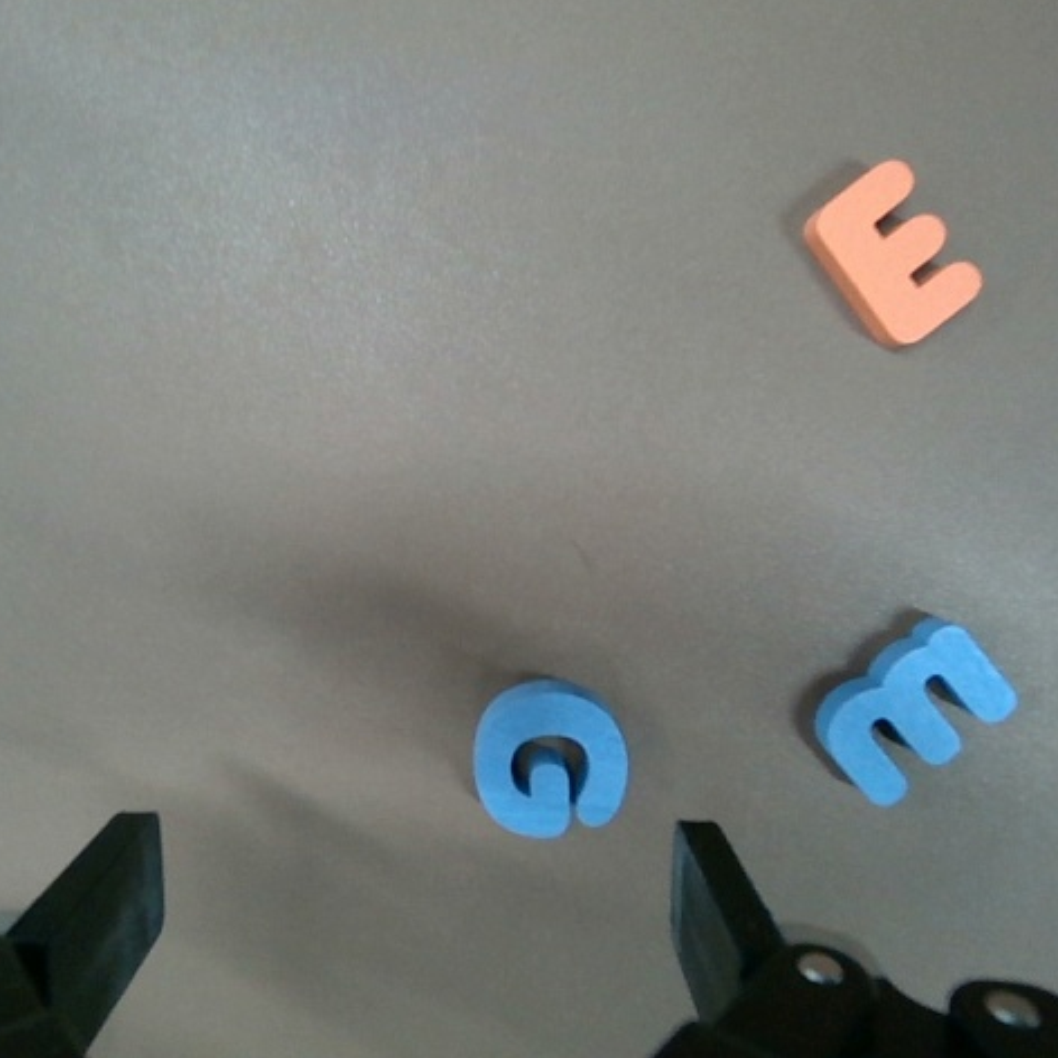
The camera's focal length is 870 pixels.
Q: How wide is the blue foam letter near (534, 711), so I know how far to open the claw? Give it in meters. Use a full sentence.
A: Measured across, the blue foam letter near (534, 711) comes to 0.031 meters.
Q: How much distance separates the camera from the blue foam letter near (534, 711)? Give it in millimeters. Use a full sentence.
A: Looking through the camera, the blue foam letter near (534, 711) is about 177 millimeters away.
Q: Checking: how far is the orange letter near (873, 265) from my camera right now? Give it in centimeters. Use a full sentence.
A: From the lens, the orange letter near (873, 265) is about 16.5 centimeters away.
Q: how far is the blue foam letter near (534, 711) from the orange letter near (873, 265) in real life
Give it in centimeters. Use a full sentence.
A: In the real scene, the orange letter near (873, 265) and the blue foam letter near (534, 711) are separated by 10.9 centimeters, point to point.
